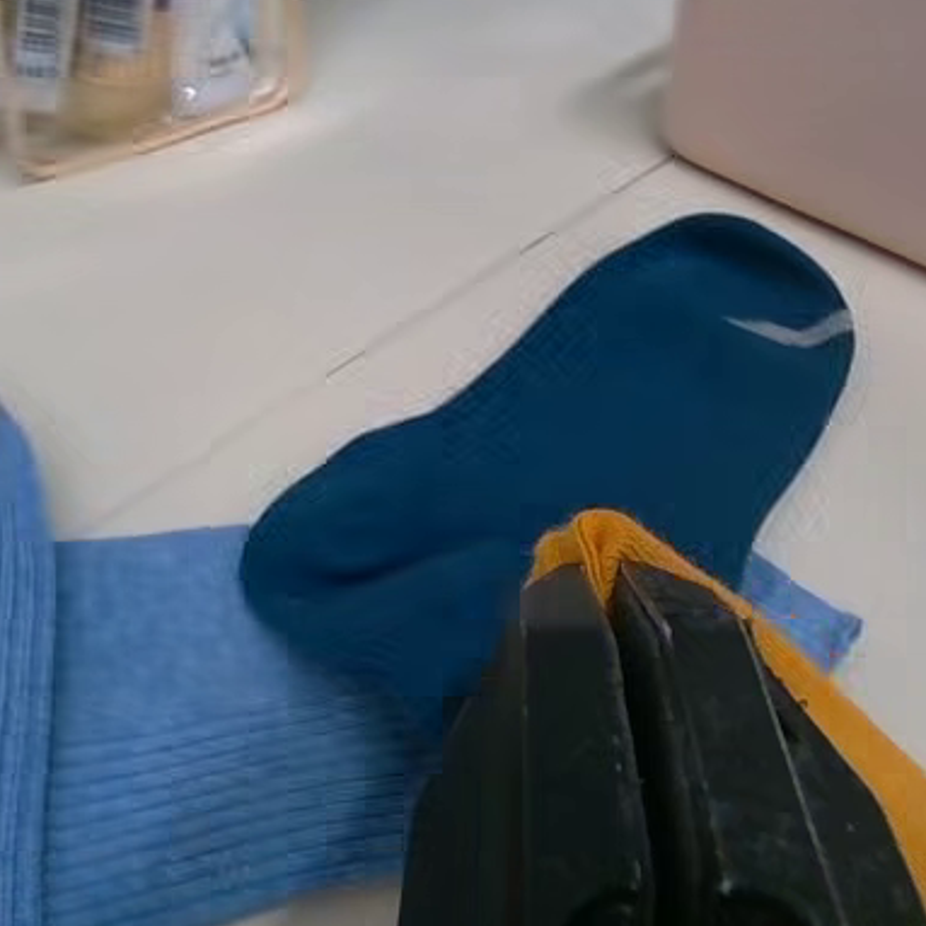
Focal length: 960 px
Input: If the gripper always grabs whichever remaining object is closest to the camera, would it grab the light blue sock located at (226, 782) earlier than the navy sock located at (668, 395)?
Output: Yes.
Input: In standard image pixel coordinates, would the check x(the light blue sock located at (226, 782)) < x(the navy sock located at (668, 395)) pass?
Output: Yes.
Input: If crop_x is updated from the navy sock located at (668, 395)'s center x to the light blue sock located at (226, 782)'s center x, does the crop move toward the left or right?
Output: Left.
